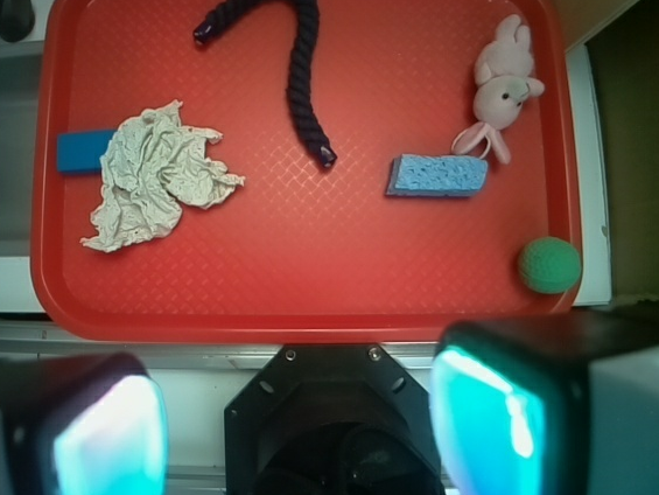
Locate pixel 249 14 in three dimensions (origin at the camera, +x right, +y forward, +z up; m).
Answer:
(-0.060, 0.281, 0.178)

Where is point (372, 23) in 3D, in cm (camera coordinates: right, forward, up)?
(3.4, 28.9, 17.1)

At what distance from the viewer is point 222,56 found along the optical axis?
0.278 meters

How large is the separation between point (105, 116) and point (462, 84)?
0.886 ft

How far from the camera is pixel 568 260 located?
0.269m

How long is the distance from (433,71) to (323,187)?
12.3 centimetres

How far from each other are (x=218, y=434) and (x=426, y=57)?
319 mm

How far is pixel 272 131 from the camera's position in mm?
279

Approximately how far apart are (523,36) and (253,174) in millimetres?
215

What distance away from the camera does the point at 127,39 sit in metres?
0.271

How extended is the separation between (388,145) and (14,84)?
0.298m

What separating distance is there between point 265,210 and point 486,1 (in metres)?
0.242

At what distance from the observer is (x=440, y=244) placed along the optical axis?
286mm

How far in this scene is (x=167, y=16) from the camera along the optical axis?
0.902ft

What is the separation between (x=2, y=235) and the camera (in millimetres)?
264

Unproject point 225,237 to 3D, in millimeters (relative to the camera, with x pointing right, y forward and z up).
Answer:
(-74, 272, 7)

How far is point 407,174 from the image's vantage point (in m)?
0.271

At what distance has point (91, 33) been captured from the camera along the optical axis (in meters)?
0.268
